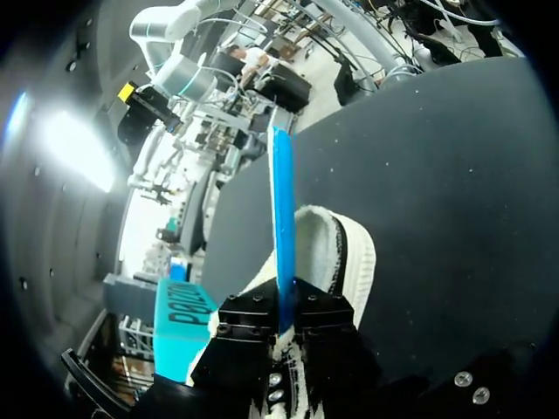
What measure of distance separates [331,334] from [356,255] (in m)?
0.073

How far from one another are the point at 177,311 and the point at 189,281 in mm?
1035

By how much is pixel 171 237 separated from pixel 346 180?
511.6 cm

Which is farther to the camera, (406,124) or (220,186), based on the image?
(220,186)

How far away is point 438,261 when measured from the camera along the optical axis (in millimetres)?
95

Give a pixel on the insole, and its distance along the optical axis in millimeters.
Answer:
(284, 218), 99 millimeters

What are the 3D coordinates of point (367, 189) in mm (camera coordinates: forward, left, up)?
(167, -81, 25)

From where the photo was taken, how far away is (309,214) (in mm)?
156

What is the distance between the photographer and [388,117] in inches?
6.33

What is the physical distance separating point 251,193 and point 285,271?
0.330 metres

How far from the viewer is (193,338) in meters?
0.216

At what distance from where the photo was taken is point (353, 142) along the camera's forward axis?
7.78 inches

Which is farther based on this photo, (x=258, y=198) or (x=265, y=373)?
(x=258, y=198)

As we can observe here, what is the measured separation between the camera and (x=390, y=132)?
0.510ft

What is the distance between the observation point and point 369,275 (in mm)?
131

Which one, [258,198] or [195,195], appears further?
[195,195]

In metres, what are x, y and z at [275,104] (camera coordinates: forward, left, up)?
(1.897, 0.108, 1.304)

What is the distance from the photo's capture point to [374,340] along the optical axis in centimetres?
11.2
